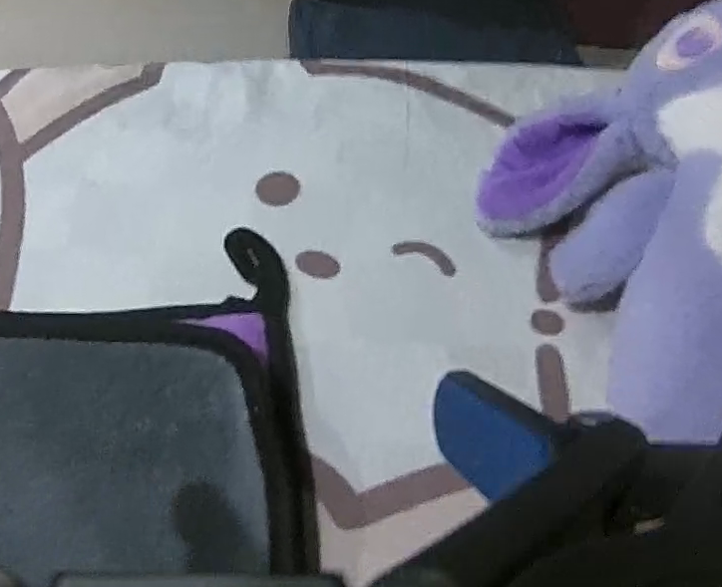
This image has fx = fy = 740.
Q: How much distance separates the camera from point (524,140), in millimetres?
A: Estimated at 328 mm.
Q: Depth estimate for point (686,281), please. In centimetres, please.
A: 23.6 cm from the camera.
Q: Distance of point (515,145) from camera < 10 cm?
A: no
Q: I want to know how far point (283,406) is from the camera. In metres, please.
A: It's roughly 0.251 m from the lens.
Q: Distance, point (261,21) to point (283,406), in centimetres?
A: approx 162.8 cm
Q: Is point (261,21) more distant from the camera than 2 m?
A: no
